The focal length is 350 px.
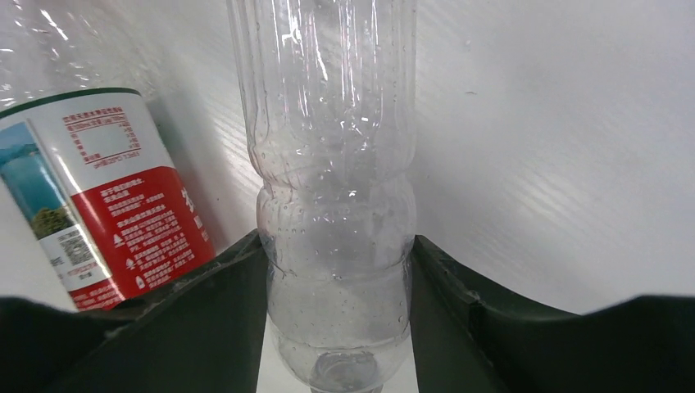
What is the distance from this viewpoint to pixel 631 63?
16.9cm

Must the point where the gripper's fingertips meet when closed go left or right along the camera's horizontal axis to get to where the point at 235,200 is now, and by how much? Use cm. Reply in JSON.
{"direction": "left", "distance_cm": 5.8}

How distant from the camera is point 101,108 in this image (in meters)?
0.143

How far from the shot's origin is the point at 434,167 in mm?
186

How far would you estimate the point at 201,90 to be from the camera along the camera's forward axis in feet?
0.609

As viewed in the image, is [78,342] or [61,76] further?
[61,76]

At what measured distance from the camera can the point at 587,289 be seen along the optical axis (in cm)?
19.4

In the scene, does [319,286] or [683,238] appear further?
[683,238]

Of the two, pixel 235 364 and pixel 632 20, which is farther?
pixel 632 20

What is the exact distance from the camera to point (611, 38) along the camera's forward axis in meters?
0.168

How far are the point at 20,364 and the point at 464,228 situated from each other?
0.184m

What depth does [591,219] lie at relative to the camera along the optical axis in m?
0.186

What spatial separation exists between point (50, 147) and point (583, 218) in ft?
0.809

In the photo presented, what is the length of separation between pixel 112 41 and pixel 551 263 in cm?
26.3

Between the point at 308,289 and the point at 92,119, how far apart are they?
4.40 inches

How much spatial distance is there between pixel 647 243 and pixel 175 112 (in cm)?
26.2

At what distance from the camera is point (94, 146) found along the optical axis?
13.9 centimetres

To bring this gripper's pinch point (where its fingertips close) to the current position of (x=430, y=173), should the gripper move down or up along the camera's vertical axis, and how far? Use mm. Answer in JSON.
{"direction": "up", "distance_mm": 30}

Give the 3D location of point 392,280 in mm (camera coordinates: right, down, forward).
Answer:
(16, 28, 116)

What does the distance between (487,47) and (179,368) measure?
181mm

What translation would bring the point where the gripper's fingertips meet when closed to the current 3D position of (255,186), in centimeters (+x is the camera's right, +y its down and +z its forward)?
(-4.7, -2.3, 4.5)

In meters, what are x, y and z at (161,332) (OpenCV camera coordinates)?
(-0.029, 0.022, 0.056)

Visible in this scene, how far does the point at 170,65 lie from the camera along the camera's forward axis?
0.604 ft

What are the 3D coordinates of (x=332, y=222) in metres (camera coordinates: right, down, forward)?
(-0.004, 0.008, 0.106)

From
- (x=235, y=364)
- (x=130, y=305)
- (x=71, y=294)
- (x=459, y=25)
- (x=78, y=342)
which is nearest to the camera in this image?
(x=78, y=342)

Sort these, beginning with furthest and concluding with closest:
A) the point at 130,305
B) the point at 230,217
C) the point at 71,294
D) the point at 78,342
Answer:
1. the point at 230,217
2. the point at 71,294
3. the point at 130,305
4. the point at 78,342

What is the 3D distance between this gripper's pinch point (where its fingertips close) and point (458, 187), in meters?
0.077
